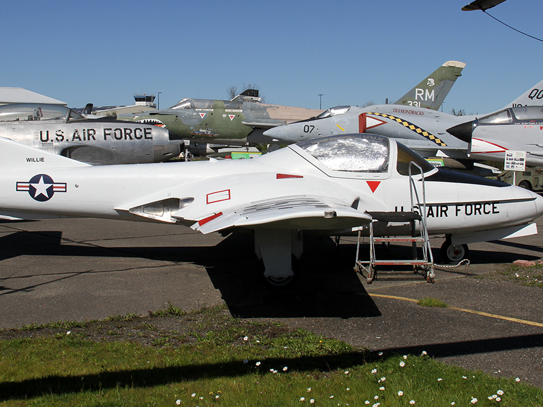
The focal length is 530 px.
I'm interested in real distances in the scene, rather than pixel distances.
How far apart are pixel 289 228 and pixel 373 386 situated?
9.01 feet

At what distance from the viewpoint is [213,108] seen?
24.2 m

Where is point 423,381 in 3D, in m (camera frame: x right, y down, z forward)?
(1.24, 1.46, 4.54)

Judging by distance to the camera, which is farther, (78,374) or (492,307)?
(492,307)

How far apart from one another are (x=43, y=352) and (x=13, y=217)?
14.5 ft

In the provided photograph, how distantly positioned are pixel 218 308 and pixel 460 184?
4.35 m

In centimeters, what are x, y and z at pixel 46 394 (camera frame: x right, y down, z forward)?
(-177, 149, 423)

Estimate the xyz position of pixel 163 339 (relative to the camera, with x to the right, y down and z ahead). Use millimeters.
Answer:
(-1108, 1389, 5551)

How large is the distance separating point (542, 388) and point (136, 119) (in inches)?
811

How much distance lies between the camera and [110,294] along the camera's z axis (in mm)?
7215

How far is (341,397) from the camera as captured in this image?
428 centimetres

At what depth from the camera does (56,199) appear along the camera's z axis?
8.45m

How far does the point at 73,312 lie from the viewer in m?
6.41

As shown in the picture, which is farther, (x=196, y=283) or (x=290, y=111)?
(x=290, y=111)

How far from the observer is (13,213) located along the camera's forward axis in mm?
8719

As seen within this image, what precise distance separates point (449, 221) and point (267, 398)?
5.19 meters

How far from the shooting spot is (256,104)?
25.6m

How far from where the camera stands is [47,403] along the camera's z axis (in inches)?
160

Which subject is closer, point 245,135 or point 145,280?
point 145,280

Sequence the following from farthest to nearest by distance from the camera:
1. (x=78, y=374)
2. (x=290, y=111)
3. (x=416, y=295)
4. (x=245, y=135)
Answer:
1. (x=290, y=111)
2. (x=245, y=135)
3. (x=416, y=295)
4. (x=78, y=374)

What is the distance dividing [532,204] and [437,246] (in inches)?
90.6

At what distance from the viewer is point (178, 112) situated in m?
23.9

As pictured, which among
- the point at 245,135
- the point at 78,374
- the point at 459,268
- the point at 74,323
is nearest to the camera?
the point at 78,374
